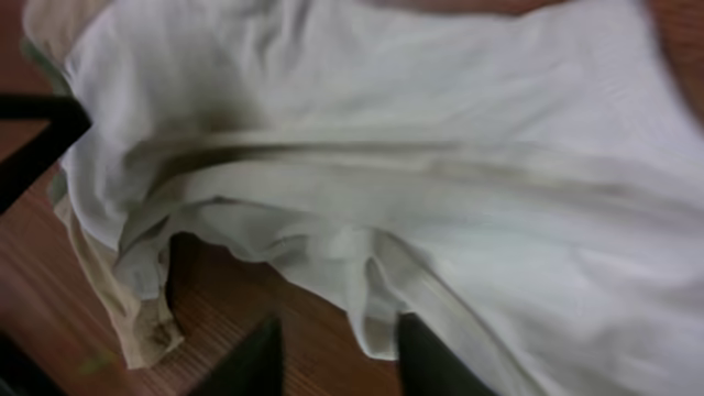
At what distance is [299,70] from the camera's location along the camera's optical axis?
0.153 m

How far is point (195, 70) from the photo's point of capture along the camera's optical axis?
0.180 m

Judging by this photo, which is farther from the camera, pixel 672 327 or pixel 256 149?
pixel 256 149

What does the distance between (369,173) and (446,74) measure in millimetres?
48

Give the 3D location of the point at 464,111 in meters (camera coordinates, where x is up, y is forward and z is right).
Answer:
(0.030, 0.126, 0.041)

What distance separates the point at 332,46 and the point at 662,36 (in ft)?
0.345

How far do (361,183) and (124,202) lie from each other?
0.513 ft

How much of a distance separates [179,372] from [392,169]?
0.217 m

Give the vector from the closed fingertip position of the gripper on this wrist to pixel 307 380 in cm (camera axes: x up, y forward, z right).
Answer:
(-6.4, 9.6, -2.2)

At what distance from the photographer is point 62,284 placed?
0.303 m

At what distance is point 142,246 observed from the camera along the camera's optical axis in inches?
8.56

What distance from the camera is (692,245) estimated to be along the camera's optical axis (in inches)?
4.12

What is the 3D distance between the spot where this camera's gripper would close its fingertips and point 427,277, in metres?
0.060

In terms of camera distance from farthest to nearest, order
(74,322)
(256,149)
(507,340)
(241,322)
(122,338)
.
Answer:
(74,322) > (122,338) > (241,322) > (256,149) > (507,340)

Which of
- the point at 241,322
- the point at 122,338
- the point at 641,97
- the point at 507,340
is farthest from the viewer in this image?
the point at 122,338

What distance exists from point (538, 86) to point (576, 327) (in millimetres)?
84

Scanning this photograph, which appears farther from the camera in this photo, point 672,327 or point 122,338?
point 122,338

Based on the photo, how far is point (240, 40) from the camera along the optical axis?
0.163 meters

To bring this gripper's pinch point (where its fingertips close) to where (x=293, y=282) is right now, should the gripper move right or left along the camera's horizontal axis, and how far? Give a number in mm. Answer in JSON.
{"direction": "left", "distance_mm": 28}

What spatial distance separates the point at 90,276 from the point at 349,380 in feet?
0.717

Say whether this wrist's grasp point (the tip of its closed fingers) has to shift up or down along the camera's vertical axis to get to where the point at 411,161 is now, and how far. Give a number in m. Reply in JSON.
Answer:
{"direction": "up", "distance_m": 0.049}

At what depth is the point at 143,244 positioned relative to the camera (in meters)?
0.216

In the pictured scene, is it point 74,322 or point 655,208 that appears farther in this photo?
point 74,322

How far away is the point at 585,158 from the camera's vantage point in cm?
11.2

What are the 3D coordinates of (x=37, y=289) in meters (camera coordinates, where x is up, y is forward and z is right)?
(-0.086, 0.328, -0.288)

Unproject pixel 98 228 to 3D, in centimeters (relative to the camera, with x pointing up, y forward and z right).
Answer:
(-2.0, 22.3, -15.7)

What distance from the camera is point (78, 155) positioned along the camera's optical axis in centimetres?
21.4
